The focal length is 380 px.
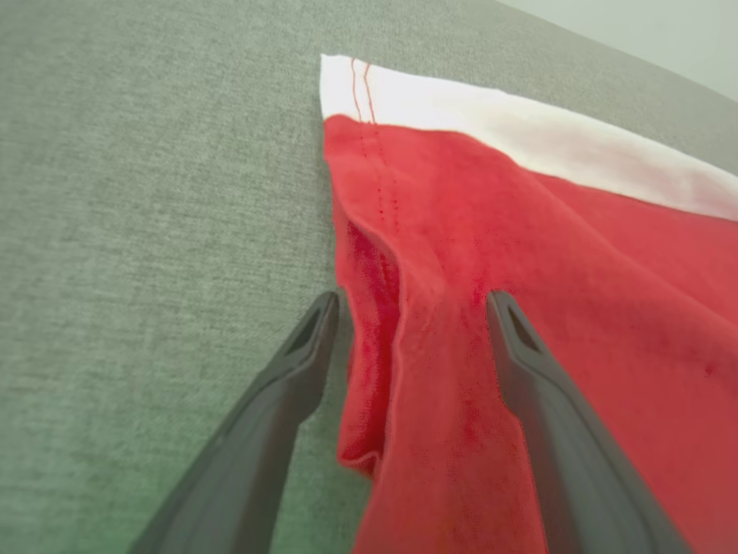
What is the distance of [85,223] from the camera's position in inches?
4.22

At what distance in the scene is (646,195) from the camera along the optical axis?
159 millimetres

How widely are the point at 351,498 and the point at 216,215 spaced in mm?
87

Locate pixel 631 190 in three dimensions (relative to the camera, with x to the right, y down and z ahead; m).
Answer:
(0.119, -0.040, 0.159)

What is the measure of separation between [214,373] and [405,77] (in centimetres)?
13.1

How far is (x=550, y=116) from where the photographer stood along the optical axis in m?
0.15

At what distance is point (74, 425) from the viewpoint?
8.7cm

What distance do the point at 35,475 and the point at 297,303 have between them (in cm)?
6.8

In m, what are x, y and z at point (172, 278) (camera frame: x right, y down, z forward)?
(-0.052, 0.001, 0.105)

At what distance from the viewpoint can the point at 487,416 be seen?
0.322 ft

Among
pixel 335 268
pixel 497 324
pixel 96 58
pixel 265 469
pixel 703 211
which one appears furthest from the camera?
pixel 703 211

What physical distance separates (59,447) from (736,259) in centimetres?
25.2

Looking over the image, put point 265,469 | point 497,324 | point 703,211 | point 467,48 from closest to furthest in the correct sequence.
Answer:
point 265,469
point 497,324
point 703,211
point 467,48

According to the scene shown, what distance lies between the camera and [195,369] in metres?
0.10

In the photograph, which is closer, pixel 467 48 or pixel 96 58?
pixel 96 58

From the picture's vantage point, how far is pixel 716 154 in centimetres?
21.3

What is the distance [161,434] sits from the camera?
9.0 cm

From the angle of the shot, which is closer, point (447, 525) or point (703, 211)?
point (447, 525)

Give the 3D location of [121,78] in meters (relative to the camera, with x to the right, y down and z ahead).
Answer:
(-0.082, -0.066, 0.133)

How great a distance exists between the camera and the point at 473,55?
0.638 feet

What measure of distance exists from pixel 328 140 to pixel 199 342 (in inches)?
3.02

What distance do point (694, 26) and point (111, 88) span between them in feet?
2.03

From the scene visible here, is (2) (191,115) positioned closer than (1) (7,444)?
No
